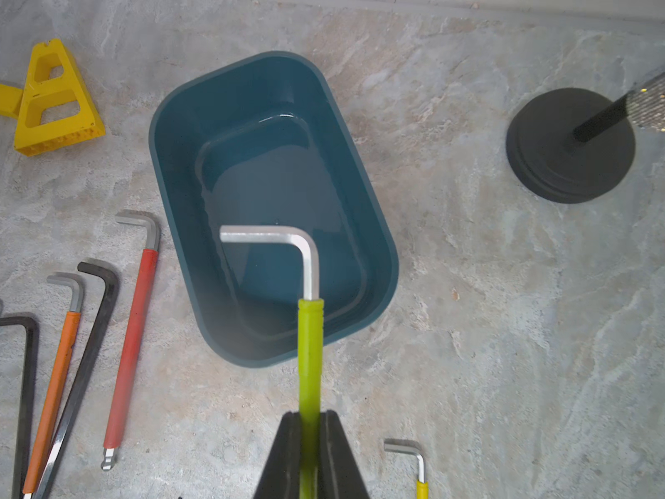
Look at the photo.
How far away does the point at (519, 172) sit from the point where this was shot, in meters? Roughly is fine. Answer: From the lens, the point at (519, 172) is about 0.30 m away.
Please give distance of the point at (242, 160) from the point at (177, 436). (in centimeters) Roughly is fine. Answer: The 3D distance between the point at (242, 160) and the point at (177, 436) comes to 27 cm.
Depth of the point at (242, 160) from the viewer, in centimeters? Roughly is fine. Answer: The point at (242, 160) sits 31 cm from the camera.
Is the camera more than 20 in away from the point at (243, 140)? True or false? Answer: False
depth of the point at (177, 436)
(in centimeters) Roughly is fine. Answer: The point at (177, 436) lies at roughly 25 cm from the camera.
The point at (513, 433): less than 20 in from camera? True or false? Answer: True
